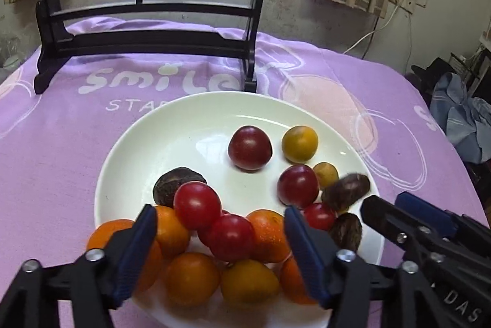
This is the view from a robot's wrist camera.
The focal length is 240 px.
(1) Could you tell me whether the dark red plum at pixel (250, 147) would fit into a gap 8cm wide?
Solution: yes
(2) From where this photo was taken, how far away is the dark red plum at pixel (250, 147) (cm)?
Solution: 21.0
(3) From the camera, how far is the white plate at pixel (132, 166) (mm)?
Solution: 205
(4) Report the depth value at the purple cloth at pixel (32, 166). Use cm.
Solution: 20.2
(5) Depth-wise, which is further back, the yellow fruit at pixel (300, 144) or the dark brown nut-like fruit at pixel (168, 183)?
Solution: yellow fruit
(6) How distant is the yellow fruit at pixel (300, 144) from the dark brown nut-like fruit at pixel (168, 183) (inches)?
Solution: 5.2
